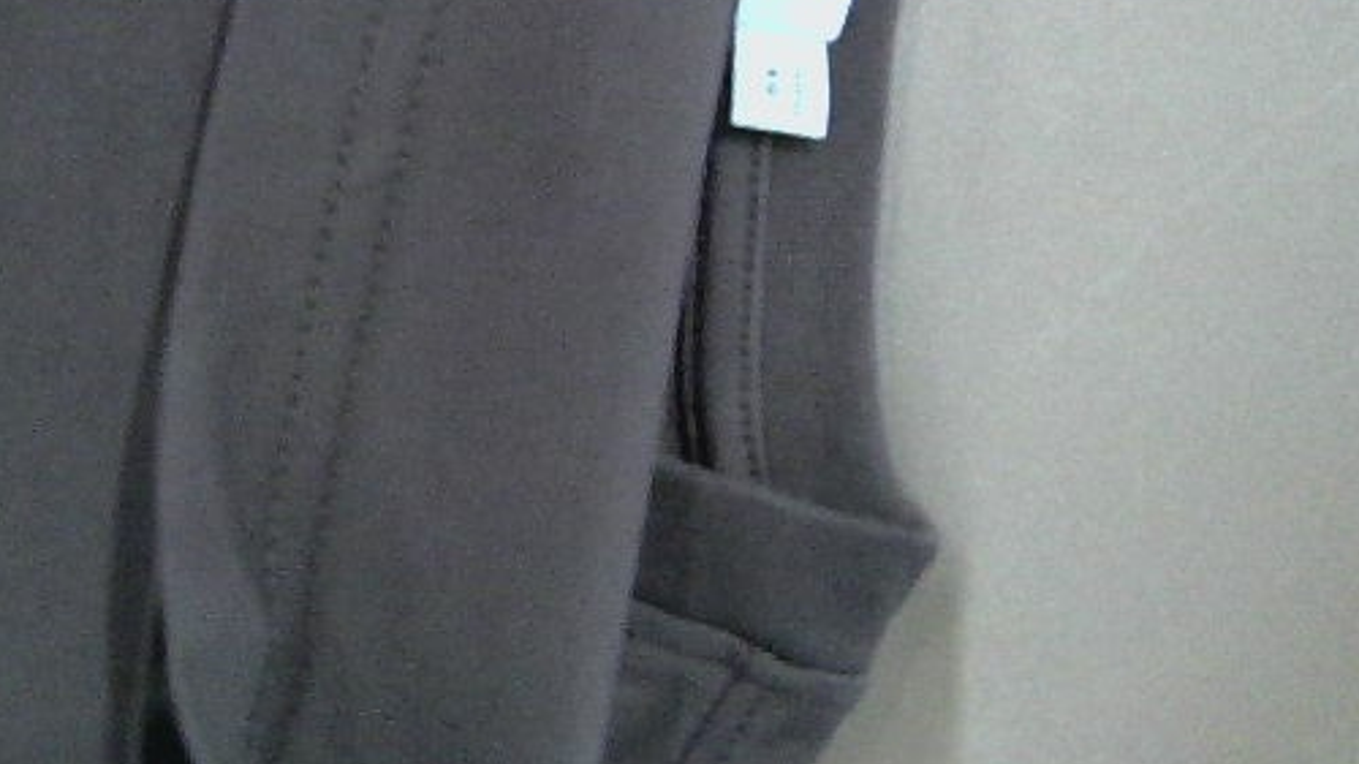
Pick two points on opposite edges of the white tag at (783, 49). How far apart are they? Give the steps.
Physical size ≈ 1.1 cm
Edges: (736, 42), (830, 57)
Apparent size = √((830 - 736)² + (57 - 42)²) = 95 px
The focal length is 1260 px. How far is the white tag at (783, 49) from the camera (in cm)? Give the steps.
Distance = focal length · physical size / apparent size = 1260 · 1.1 / 95 = 14.6 cm
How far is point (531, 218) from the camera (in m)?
0.138
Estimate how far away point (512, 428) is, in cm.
13.7
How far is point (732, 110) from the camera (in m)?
0.141
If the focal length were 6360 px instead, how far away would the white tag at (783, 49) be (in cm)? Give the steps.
Distance = focal length · physical size / apparent size = 6360 · 1.1 / 95 = 73.6 cm
